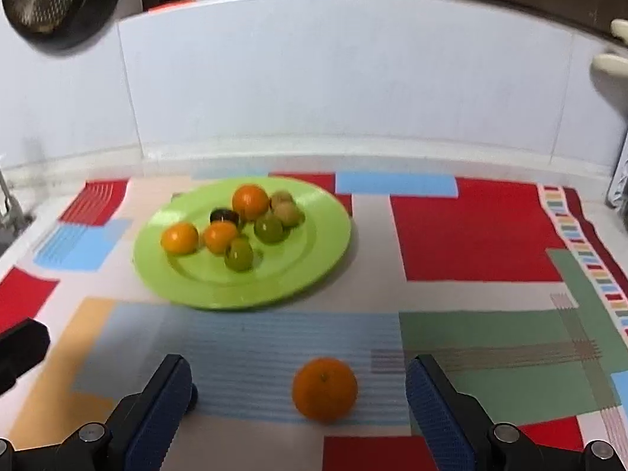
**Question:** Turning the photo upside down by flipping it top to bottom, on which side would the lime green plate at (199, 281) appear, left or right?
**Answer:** left

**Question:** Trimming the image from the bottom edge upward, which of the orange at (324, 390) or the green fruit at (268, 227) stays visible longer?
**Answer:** the green fruit

